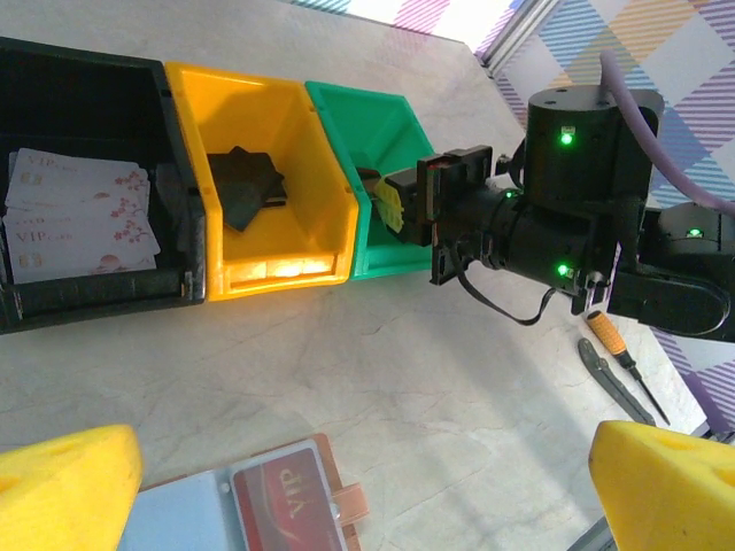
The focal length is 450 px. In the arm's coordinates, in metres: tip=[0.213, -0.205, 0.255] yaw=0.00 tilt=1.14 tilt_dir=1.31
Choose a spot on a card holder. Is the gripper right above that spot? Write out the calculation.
Card holder: at (185, 520)
Spot straight below the gripper: (174, 539)
Gap right in the picture ≈ 0.004 m
Gap up in the picture ≈ 0.010 m
Picture right, in the arm's axes = (cos(yaw), sin(yaw)) = (cos(0.00), sin(0.00)) = (1.000, 0.000)
Picture up, in the arm's axes = (-sin(yaw), cos(yaw)) = (0.000, 1.000)
Move = gap right × picture right + gap up × picture up = 0.004 × (1.000, 0.000) + 0.010 × (0.000, 1.000) = (0.004, 0.010) m
Goal = tip + move = (0.213, -0.205) + (0.004, 0.010) = (0.217, -0.195) m
Length of the move = √(0.004² + 0.010²) = 0.011 m
Lined up (within 0.02 m)? 0.011 < 0.02, so yes
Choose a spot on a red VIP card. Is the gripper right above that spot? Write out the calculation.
Red VIP card: at (281, 505)
Spot straight below the gripper: (174, 539)
Gap right in the picture ≈ 0.061 m
Gap up in the picture ≈ 0.022 m
Picture right, in the arm's axes = (cos(yaw), sin(yaw)) = (cos(0.00), sin(0.00)) = (1.000, 0.000)
Picture up, in the arm's axes = (-sin(yaw), cos(yaw)) = (0.000, 1.000)
Move = gap right × picture right + gap up × picture up = 0.061 × (1.000, 0.000) + 0.022 × (0.000, 1.000) = (0.061, 0.022) m
Goal = tip + move = (0.213, -0.205) + (0.061, 0.022) = (0.274, -0.183) m
Length of the move = √(0.061² + 0.022²) = 0.065 m
Lined up (within 0.02 m)? 0.065 ≥ 0.02, so no
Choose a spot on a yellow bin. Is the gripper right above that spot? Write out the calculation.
Yellow bin: at (258, 246)
Spot straight below the gripper: (174, 539)
Gap right in the picture ≈ 0.021 m
Gap up in the picture ≈ 0.221 m
Picture right, in the arm's axes = (cos(yaw), sin(yaw)) = (cos(0.00), sin(0.00)) = (1.000, 0.000)
Picture up, in the arm's axes = (-sin(yaw), cos(yaw)) = (0.000, 1.000)
Move = gap right × picture right + gap up × picture up = 0.021 × (1.000, 0.000) + 0.221 × (0.000, 1.000) = (0.021, 0.221) m
Goal = tip + move = (0.213, -0.205) + (0.021, 0.221) = (0.234, 0.016) m
Length of the move = √(0.021² + 0.221²) = 0.222 m
Lined up (within 0.02 m)? 0.222 ≥ 0.02, so no
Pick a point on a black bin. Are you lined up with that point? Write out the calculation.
Black bin: at (105, 115)
Spot straight below the gripper: (174, 539)
Gap right in the picture ≈ -0.117 m
Gap up in the picture ≈ 0.273 m
Picture right, in the arm's axes = (cos(yaw), sin(yaw)) = (cos(0.00), sin(0.00)) = (1.000, 0.000)
Picture up, in the arm's axes = (-sin(yaw), cos(yaw)) = (0.000, 1.000)
Move = gap right × picture right + gap up × picture up = -0.117 × (1.000, 0.000) + 0.273 × (0.000, 1.000) = (-0.117, 0.273) m
Goal = tip + move = (0.213, -0.205) + (-0.117, 0.273) = (0.096, 0.068) m
Length of the move = √((-0.117)² + 0.273²) = 0.297 m
Lined up (within 0.02 m)? 0.297 ≥ 0.02, so no
